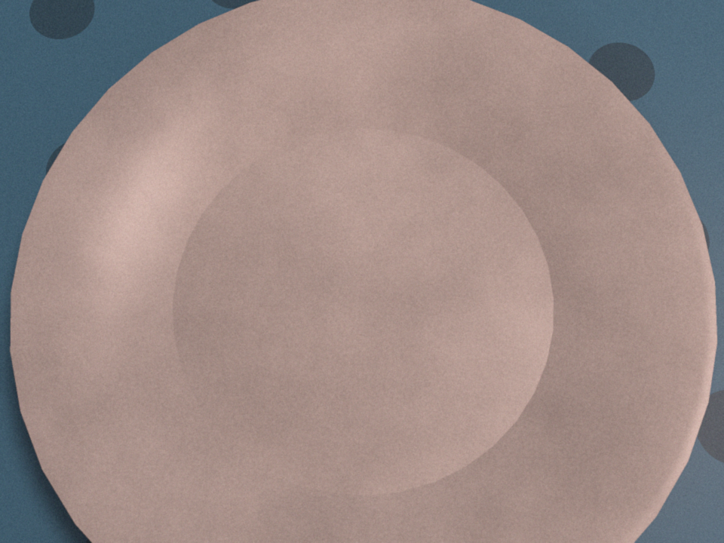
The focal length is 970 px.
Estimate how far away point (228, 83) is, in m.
0.275
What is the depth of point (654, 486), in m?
0.235
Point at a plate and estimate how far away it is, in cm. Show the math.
Pixel: (363, 289)
Endpoints: (15, 271), (712, 271)
Size in pixels = 712 − 15 = 697 px
True size ≈ 18.1 cm
Distance = focal length × true size / size in pixels = 970 × 18.1 / 697 = 25.2 cm
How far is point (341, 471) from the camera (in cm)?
24.9
